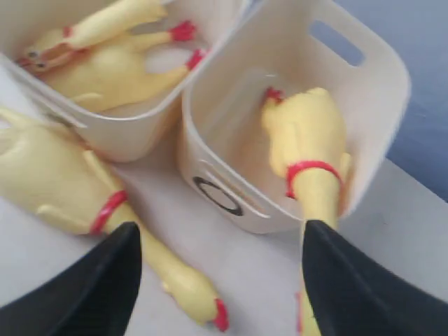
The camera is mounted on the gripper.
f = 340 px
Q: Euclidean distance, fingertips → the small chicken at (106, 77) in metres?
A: approx. 0.298m
